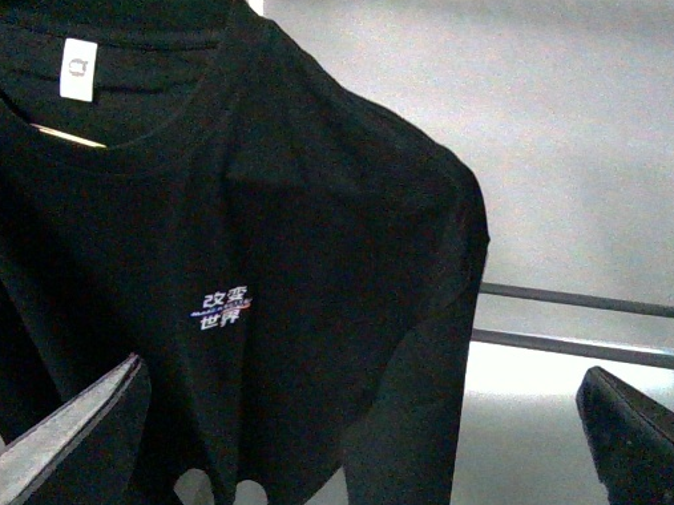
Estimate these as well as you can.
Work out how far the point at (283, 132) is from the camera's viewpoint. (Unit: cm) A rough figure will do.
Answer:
29
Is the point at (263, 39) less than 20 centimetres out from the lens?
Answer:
Nope
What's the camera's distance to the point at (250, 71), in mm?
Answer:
276
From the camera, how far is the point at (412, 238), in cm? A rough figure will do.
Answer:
32
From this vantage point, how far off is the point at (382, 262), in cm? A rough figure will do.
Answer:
33
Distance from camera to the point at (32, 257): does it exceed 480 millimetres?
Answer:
Nope
